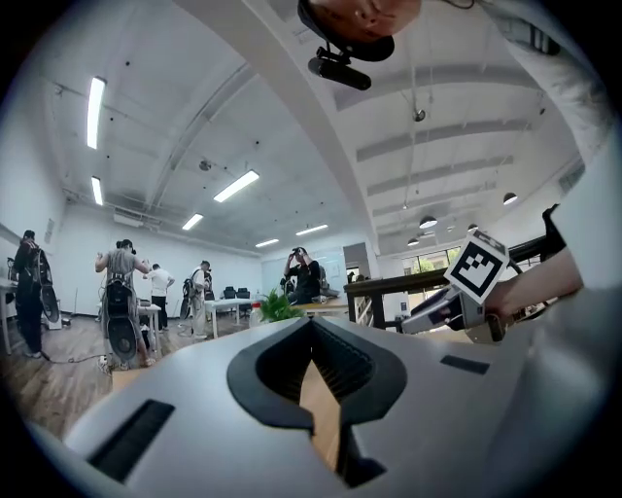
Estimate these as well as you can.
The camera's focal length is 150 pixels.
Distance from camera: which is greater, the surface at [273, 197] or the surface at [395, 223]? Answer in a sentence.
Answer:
The surface at [395, 223] lies farther out.
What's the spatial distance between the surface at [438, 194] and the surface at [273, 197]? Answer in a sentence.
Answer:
It's about 19.6ft.
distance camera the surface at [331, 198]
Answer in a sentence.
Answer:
The depth is 15.8ft.
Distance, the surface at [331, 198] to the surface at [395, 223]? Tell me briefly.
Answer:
About 11.7ft.
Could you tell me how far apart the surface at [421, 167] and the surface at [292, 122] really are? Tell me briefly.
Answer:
Around 12.0ft.
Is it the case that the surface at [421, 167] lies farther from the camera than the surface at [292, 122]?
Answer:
yes
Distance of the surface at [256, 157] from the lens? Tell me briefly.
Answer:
Somewhere near 9.2ft.
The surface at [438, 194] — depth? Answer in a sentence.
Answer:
I'd estimate 14.0ft.
